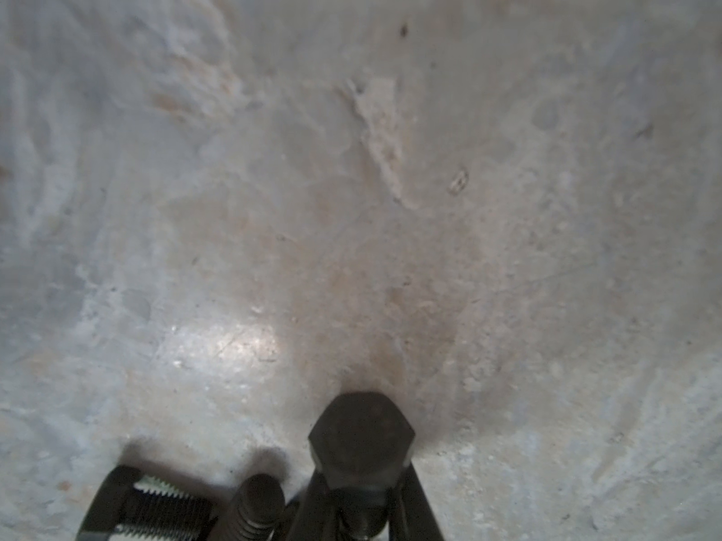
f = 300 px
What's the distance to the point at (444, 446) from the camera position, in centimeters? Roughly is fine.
9 centimeters, roughly.
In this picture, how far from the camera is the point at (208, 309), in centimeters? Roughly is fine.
The depth is 8 centimeters.
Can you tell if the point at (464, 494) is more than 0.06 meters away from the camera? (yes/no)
yes
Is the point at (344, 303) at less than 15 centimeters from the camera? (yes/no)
yes
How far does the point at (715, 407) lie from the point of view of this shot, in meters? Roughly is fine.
It's about 0.09 meters away.
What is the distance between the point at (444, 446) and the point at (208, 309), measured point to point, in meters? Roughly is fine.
approx 0.08 meters
